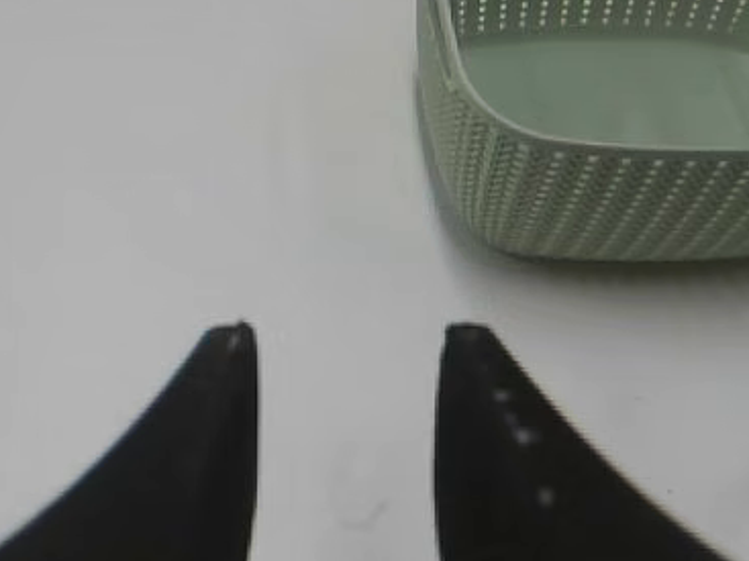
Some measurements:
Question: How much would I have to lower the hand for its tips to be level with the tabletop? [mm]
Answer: 226 mm.

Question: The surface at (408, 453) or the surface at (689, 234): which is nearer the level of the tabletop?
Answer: The surface at (408, 453).

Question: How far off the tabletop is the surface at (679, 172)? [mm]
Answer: 85 mm.

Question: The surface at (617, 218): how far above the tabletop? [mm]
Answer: 54 mm.

